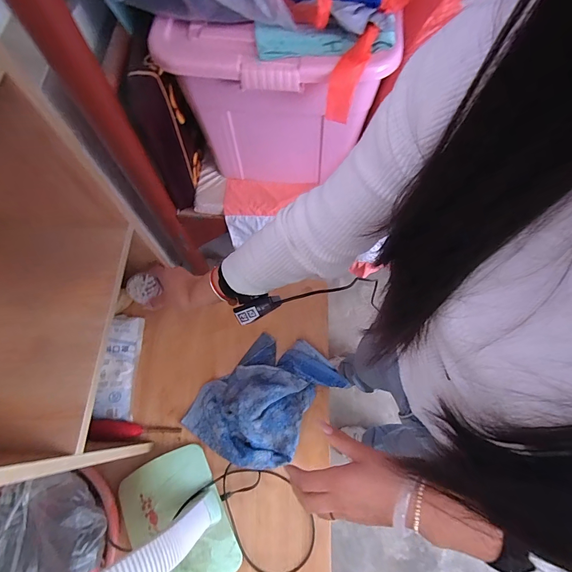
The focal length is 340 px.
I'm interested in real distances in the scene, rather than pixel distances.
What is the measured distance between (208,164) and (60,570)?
99.1cm

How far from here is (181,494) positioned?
547mm

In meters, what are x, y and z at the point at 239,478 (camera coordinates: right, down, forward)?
(-0.079, 0.326, 0.573)

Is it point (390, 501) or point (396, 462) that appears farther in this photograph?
point (390, 501)

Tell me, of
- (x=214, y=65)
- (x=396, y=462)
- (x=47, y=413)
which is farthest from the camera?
(x=214, y=65)

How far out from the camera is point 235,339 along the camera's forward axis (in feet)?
2.244

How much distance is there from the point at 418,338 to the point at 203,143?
3.086 ft

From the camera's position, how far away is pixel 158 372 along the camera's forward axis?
0.643m

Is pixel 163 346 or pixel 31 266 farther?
pixel 163 346

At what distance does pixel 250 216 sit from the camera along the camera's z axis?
3.348ft

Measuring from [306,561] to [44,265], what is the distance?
60.9cm

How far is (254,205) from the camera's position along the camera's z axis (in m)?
1.016

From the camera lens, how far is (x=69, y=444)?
37.9 cm

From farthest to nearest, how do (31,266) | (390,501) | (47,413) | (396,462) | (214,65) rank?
(214,65), (31,266), (47,413), (390,501), (396,462)

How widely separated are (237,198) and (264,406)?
0.664 metres

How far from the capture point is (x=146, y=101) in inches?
28.72

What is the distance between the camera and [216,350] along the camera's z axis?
674mm

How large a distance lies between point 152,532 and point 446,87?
0.666m

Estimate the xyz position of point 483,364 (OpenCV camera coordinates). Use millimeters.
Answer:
(145, 58, 248)

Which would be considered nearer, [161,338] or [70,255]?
[70,255]

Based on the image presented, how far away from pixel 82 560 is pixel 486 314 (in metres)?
0.587

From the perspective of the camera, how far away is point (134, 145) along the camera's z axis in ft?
2.944

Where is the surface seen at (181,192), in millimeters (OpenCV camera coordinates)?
(-309, -277, 1000)
